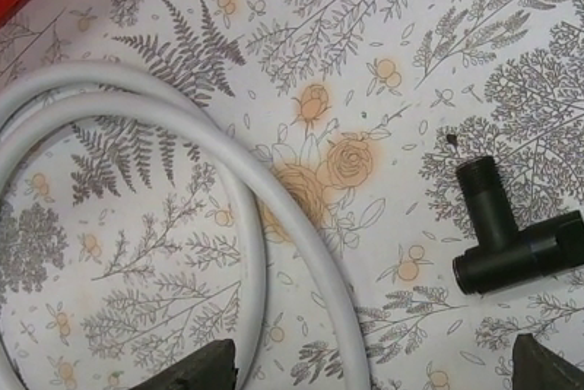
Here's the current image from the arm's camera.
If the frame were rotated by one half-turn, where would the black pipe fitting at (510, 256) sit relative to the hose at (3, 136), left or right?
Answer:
Left
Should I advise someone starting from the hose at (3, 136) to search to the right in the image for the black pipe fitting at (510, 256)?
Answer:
Yes
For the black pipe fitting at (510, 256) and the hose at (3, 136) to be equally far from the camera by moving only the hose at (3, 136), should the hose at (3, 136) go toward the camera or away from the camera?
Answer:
Toward the camera
